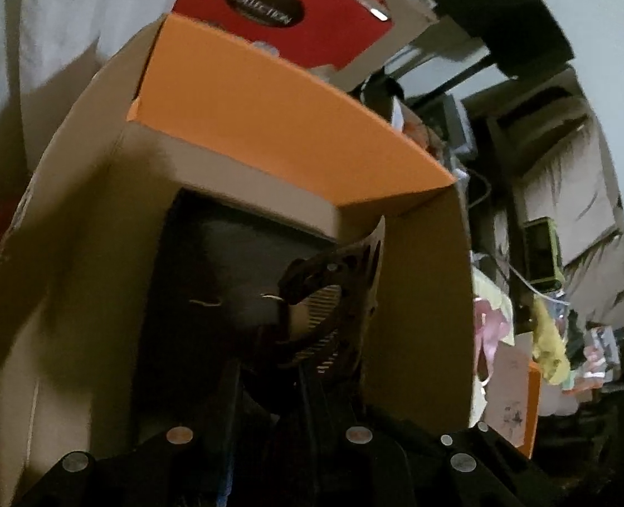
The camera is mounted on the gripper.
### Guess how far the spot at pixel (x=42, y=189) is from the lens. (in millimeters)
roughly 94 mm

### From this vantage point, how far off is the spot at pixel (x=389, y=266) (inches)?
roughly 11.5 in

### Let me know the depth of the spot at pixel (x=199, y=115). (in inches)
roughly 8.0 in

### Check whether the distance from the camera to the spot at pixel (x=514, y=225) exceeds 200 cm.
no

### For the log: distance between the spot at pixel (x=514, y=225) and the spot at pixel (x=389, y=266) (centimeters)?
roughly 58.0 cm

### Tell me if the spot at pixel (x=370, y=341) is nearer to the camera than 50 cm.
yes

